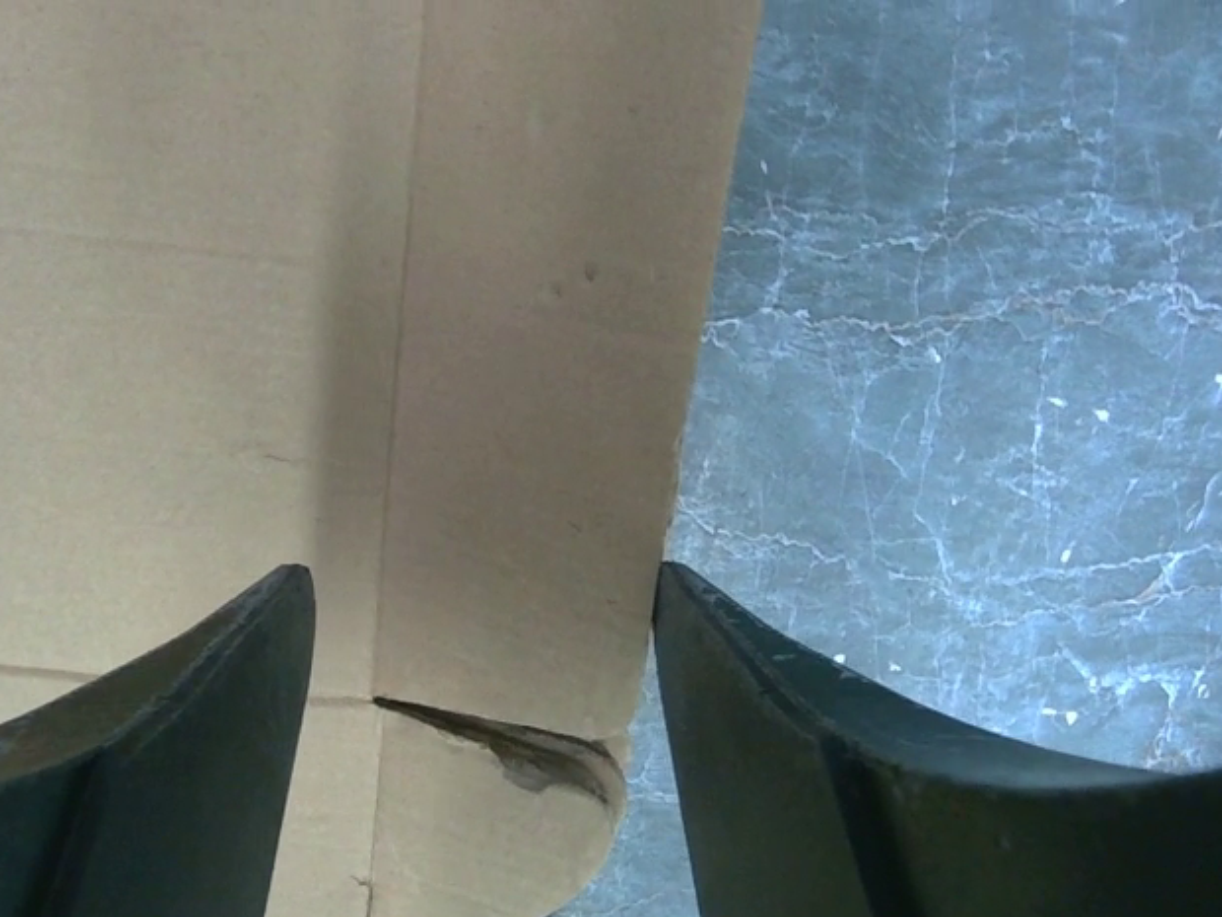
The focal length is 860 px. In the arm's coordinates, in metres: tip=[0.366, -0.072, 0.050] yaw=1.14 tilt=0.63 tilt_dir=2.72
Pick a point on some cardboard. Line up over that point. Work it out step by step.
Cardboard: at (166, 296)
Spot straight below the gripper: (480, 555)
Error right in the picture ~ -0.060 m
Error up in the picture ~ 0.048 m
Picture right, in the arm's axes = (cos(yaw), sin(yaw)) = (cos(1.14), sin(1.14)) = (0.418, 0.909)
Picture up, in the arm's axes = (-sin(yaw), cos(yaw)) = (-0.909, 0.418)
Move = error right * picture right + error up * picture up = -0.060 * (0.418, 0.909) + 0.048 * (-0.909, 0.418) = (-0.069, -0.034) m
Target = tip + move = (0.366, -0.072) + (-0.069, -0.034) = (0.297, -0.106) m
Length of the move = sqrt((-0.069)**2 + (-0.034)**2) = 0.077 m
Lined up before moving (within 0.02 m)? 0.077 >= 0.02, so no
